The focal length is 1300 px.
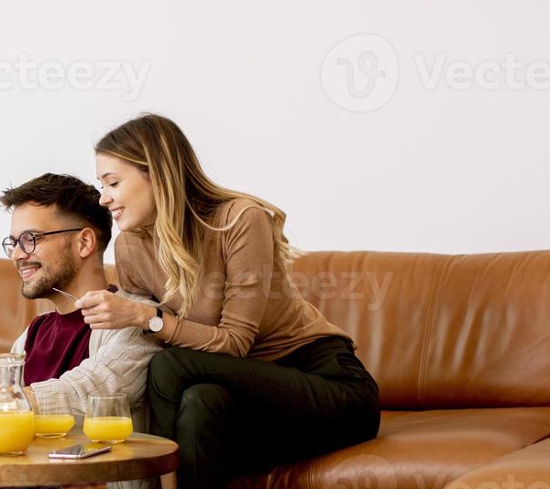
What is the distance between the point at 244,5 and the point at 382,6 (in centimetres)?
43

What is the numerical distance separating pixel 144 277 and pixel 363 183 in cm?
111

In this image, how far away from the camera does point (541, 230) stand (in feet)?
11.9

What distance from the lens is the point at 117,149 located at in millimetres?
2808

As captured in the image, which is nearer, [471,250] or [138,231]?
[138,231]

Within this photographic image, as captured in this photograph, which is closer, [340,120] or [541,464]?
[541,464]

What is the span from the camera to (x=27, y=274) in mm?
2795

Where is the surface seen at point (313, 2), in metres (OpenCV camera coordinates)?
(0.11, -0.71, 3.86)

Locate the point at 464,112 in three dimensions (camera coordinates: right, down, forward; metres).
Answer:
(0.53, -0.37, 3.70)

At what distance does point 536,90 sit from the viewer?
3621 millimetres

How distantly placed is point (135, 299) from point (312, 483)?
545 millimetres

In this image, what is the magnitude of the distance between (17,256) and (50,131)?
1.47 meters

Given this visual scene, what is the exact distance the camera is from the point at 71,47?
4189 millimetres

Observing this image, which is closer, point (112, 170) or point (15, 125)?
point (112, 170)

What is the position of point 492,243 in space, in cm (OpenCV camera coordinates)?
(61, 0, 367)

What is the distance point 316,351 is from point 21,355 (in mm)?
839

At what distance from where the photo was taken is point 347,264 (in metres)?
3.49

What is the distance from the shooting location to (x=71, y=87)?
4.19m

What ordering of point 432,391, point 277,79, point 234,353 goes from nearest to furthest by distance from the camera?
1. point 234,353
2. point 432,391
3. point 277,79

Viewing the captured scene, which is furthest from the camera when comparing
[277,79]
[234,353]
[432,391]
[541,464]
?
[277,79]

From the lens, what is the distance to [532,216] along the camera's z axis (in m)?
3.63

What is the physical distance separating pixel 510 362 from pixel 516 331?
0.08 metres

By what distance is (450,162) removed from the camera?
3.72m
